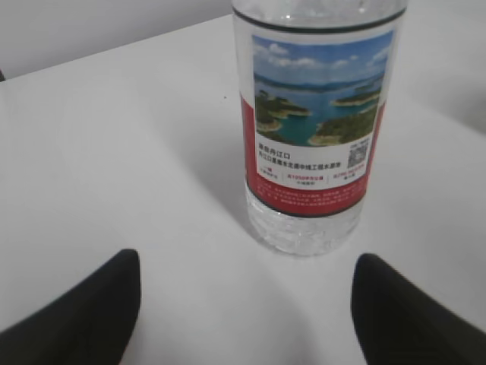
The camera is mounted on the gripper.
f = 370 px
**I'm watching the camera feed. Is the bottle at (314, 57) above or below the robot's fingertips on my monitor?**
Above

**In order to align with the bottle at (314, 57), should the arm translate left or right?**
Right

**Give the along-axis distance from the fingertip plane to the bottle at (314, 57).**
26 mm

